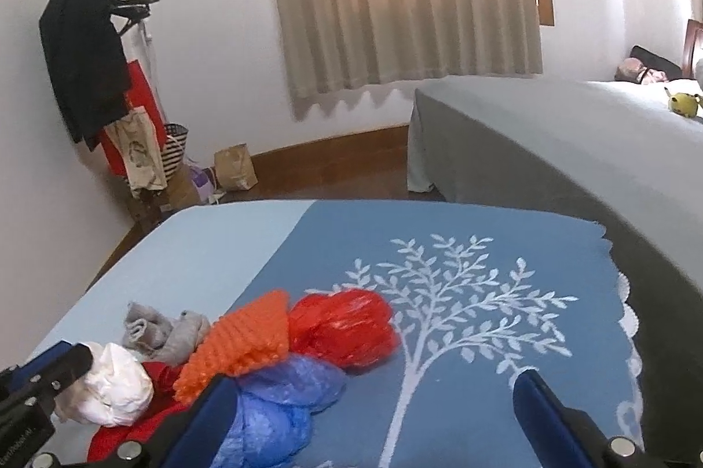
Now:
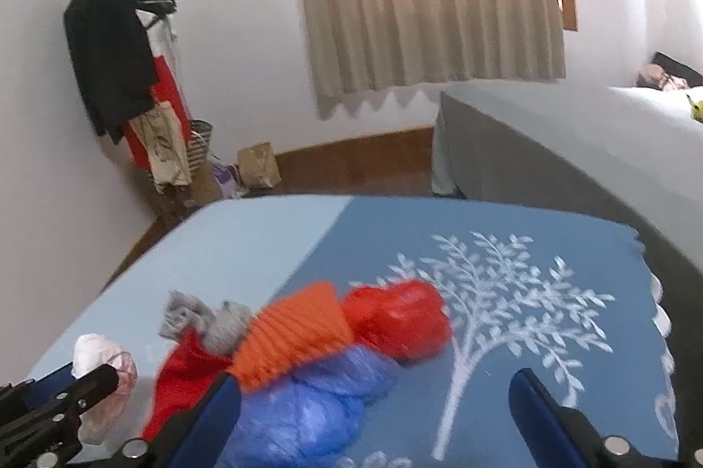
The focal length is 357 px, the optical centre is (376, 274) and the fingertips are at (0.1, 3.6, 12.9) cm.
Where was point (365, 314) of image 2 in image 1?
[310, 324]
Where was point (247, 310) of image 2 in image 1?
[204, 320]
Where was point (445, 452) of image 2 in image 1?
[391, 461]
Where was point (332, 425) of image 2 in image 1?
[277, 435]
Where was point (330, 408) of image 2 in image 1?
[275, 418]
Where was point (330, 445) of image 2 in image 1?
[276, 455]
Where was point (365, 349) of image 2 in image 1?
[310, 358]
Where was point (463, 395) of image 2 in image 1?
[411, 403]
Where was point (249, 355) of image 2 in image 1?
[195, 366]
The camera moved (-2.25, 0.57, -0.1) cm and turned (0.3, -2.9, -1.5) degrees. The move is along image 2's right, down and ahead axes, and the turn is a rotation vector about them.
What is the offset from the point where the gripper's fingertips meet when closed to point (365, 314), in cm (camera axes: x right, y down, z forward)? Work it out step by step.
Same point in image 1: (310, 324)
Lens distortion: small
Without the rotation = (310, 324) rotated by (-0.3, 2.9, 1.5) degrees = (327, 324)
Parallax in x = 327 - 365 = -38 px
Pixels from centre = 327 - 376 = -49 px
Depth = (focal length × move right - pixels from centre × move ahead) / parallax = (357 × (-2.25) - (-49) × (-0.1)) / (-38) = (-803.25 - 4.9) / (-38) = -808.15 / (-38) = 21.3 cm
Right of the camera = (x - centre x) × depth / focal length = (365 - 376) × 21.3 / 357 = -0.7 cm
Down from the camera = (y - centre y) × depth / focal length = (314 - 274) × 21.3 / 357 = 2.4 cm
Offset = (right, down, depth) - fingertips = (-0.7, 2.4, 21.3) - (0.1, 3.6, 12.9) = (-0.8, -1.2, 8.4) cm
Between the fingers? no
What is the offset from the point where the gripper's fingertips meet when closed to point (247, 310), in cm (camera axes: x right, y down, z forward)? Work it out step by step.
Same point in image 1: (204, 320)
Lens distortion: too large to triangulate
Depth by eye ≈ 25.7 cm
Right of the camera ≈ -9.8 cm
Down from the camera ≈ 2.8 cm
Offset = (right, down, depth) - fingertips = (-9.8, 2.8, 25.7) - (0.1, 3.6, 12.9) = (-9.9, -0.8, 12.8) cm
Between the fingers? no
